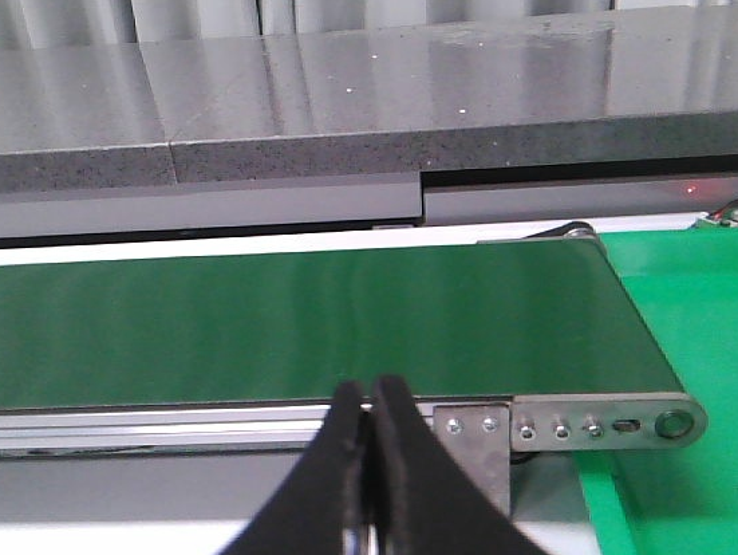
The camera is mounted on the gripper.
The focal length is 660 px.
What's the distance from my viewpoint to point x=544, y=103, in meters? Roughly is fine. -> About 0.60m.
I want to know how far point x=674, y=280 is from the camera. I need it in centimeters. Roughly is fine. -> About 49cm from the camera.
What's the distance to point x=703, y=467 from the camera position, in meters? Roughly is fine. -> 0.34m or so.
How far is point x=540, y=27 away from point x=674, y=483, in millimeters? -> About 815mm apart.
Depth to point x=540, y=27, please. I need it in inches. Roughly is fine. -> Roughly 39in.
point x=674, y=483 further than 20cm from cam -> yep
